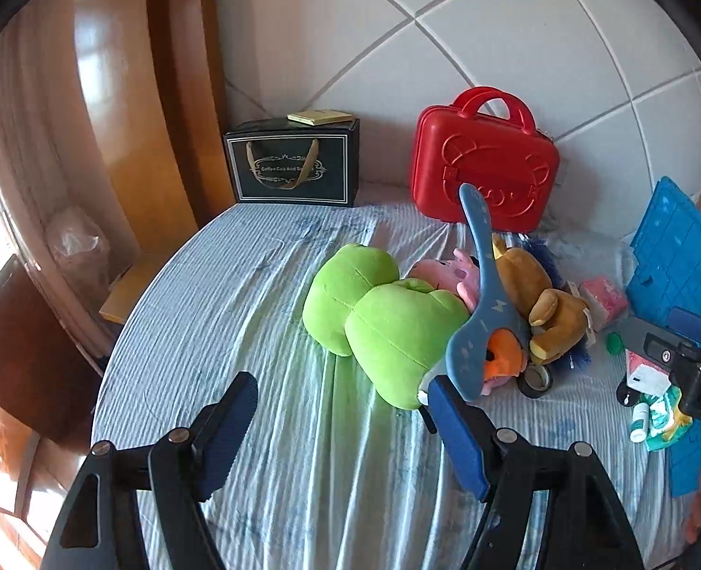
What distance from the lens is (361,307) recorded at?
27.7 cm

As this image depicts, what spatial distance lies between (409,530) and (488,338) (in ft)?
0.688

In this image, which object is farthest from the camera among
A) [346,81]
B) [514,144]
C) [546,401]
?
[346,81]

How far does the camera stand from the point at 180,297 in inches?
16.57

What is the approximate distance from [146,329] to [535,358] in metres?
0.572

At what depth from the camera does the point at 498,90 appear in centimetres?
38.6

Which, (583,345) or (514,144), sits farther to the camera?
(514,144)

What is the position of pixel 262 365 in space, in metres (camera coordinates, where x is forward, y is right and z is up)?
(0.343, -0.111, -0.101)

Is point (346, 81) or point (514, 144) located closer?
point (514, 144)

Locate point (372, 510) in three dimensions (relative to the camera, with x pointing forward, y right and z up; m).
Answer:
(0.223, 0.024, -0.223)

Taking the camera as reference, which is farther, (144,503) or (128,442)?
(128,442)

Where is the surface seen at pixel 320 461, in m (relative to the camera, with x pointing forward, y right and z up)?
(0.260, -0.030, -0.184)

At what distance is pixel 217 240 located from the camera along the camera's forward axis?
525mm

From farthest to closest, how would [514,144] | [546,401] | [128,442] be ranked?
[514,144], [546,401], [128,442]

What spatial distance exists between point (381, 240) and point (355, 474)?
386mm

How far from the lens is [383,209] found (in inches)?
23.49

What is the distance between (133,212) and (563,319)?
3.306ft

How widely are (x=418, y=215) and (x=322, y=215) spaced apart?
200mm

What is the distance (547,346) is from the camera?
0.881 feet

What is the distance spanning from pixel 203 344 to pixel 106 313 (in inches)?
22.34

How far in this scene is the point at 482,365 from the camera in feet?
0.733

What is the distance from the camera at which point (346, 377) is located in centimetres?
33.1

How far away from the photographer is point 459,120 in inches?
16.15
